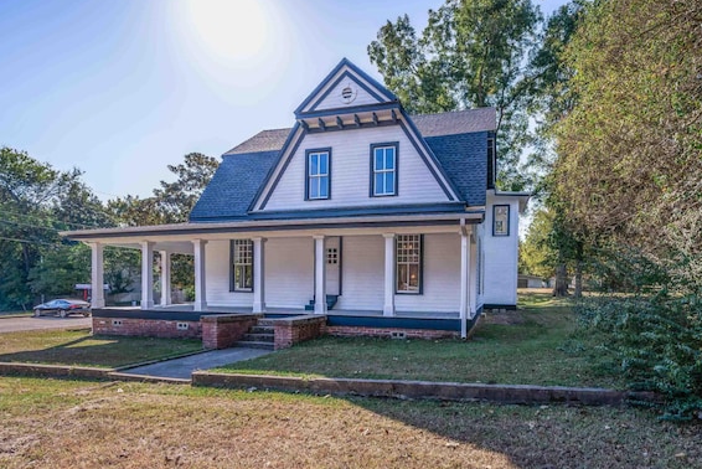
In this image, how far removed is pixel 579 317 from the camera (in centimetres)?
623

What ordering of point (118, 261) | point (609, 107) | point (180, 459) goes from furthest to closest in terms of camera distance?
point (118, 261) → point (609, 107) → point (180, 459)

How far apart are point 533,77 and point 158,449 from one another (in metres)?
30.6

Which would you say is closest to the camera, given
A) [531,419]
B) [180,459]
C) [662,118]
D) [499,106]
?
[180,459]

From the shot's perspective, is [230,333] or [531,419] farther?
[230,333]

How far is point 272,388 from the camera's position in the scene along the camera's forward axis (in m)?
6.71

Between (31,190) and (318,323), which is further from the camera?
(31,190)

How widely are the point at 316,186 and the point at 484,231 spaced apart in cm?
811

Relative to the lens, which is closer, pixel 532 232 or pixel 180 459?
pixel 180 459

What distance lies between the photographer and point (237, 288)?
605 inches

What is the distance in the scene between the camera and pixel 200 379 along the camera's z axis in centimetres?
709

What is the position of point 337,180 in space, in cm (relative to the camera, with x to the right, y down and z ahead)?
(-43, -179, 1428)

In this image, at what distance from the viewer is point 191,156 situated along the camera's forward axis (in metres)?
30.8

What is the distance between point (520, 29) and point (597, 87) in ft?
70.4

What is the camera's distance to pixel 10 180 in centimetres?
4257

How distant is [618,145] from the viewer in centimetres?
920

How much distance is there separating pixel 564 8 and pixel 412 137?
21074 mm

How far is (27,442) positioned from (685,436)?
22.5 ft

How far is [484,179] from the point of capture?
13368mm

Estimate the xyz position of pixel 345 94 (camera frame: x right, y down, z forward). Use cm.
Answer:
(-18, -455, 1398)

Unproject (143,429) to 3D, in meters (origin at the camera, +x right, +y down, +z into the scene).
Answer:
(-2.39, 2.24, 5.02)

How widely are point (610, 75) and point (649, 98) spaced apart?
1.32m

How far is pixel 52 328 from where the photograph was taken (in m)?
18.0
